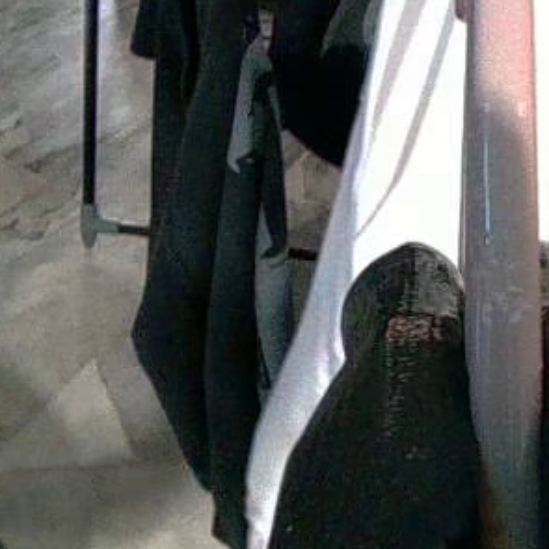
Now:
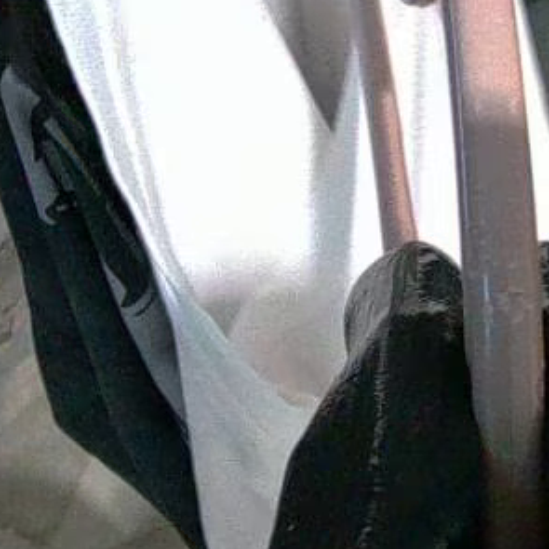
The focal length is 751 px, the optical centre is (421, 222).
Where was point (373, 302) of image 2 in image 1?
on the gripper
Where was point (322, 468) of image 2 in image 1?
on the gripper
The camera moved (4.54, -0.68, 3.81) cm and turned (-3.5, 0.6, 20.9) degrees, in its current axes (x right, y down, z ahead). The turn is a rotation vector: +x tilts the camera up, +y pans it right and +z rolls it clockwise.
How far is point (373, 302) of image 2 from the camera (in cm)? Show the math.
Same point in image 1: it moves with the camera, so can't triangulate
Estimated depth ≈ 8.1 cm
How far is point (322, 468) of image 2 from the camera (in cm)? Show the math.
Same point in image 1: it moves with the camera, so can't triangulate
Estimated depth ≈ 6.0 cm
